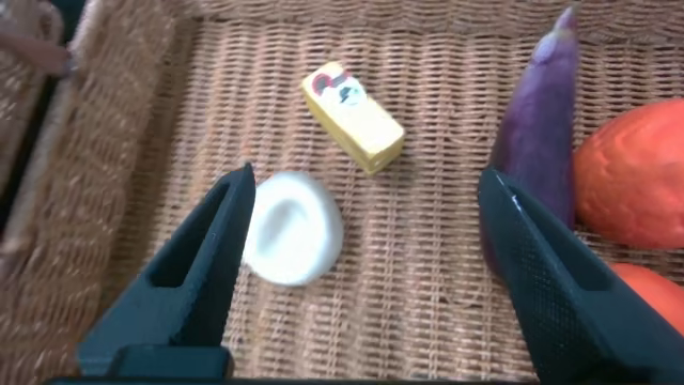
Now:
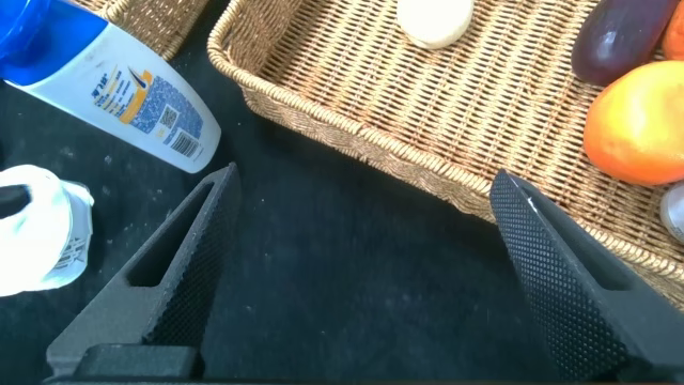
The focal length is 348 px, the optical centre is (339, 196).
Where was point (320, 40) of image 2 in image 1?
hidden
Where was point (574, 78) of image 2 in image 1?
[492, 263]
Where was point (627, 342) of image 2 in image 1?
on the gripper
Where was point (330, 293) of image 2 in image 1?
out of view
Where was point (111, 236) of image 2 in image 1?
out of view
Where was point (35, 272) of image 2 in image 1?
out of view
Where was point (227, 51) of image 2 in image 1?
out of view
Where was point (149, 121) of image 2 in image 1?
out of view
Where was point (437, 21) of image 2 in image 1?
[300, 260]
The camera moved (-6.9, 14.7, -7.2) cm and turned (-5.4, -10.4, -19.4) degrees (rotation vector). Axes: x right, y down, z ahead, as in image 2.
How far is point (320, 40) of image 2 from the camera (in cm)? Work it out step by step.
Match in image 1: hidden, so can't triangulate
Depth by eye ≈ 30.8 cm
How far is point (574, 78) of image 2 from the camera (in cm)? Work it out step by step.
Match in image 1: (492, 263)
Lens distortion: small
With the camera's turn undone = (492, 263) rotated by (5.4, 10.4, 19.4) degrees = (540, 296)
Shift in y = 296 - 78 = 218 px
Pixels from centre = 296 - 196 = 100 px
Depth = (focal length · move down - pixels from centre · move ahead) / shift = (348 · 14.7 - 100 · (-7.2)) / 218 = (5115.6 - (-720)) / 218 = 5835.6 / 218 = 26.8 cm
